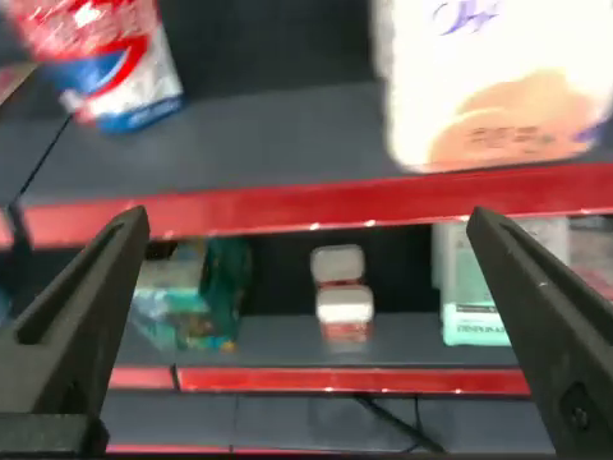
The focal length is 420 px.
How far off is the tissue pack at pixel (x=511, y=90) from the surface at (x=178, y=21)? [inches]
17.4in

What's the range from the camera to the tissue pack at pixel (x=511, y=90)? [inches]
10.5in

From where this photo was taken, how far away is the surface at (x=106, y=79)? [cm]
38.3cm

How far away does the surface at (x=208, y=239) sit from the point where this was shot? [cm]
59.4cm

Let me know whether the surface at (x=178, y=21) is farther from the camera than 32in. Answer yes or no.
no

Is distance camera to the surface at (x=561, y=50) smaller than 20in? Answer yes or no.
yes

